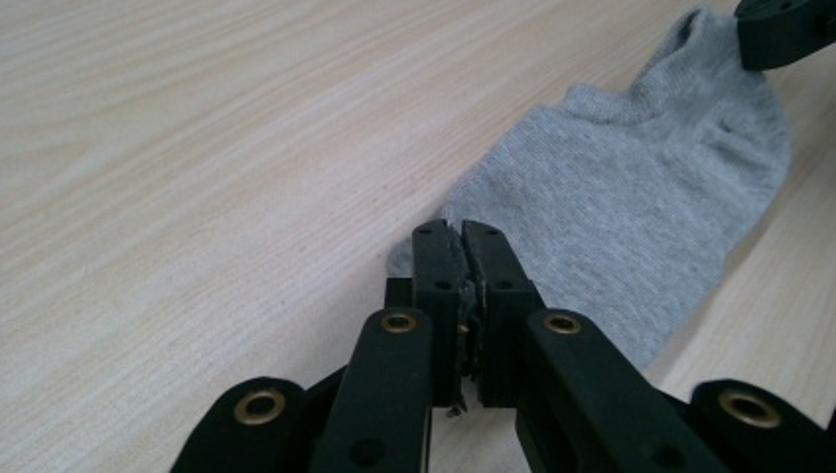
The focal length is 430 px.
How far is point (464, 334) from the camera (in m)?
0.082
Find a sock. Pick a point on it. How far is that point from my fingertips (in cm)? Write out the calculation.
Where the fingertips would meet: at (454, 265), depth ≈ 11.4 cm
Sock: at (631, 215), depth ≈ 14.2 cm
Forward = object depth - fingertip depth = 14.2 - 11.4 = 2.8 cm
Right of the fingertips ≈ 6.2 cm
Down from the fingertips ≈ -1.4 cm
Straight-line distance = √(forward² + right² + down²) = √(2.8² + 6.2² + (-1.4)²) = 6.9 cm
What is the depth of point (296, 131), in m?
0.169
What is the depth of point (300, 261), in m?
0.140
